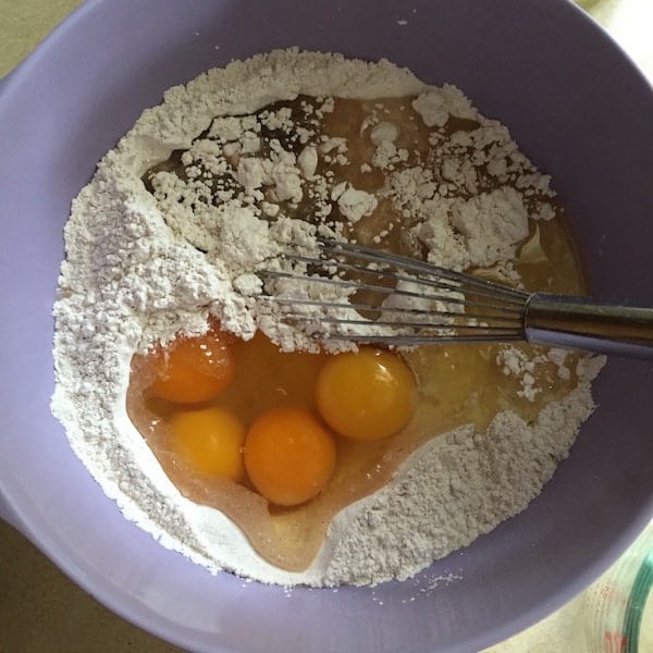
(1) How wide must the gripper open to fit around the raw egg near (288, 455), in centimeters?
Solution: Looks like 3.9 cm.
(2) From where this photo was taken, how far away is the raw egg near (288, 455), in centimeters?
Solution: Depth: 48.9 cm.
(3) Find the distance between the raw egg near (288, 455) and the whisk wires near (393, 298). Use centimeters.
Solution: Close to 7.6 cm.
